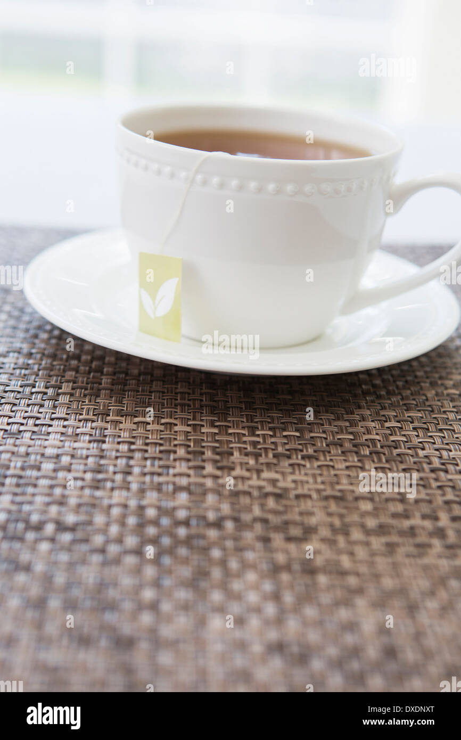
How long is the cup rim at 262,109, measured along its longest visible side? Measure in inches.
4.1
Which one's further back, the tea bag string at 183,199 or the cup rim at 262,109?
cup rim
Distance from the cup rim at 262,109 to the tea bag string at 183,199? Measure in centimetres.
8.4
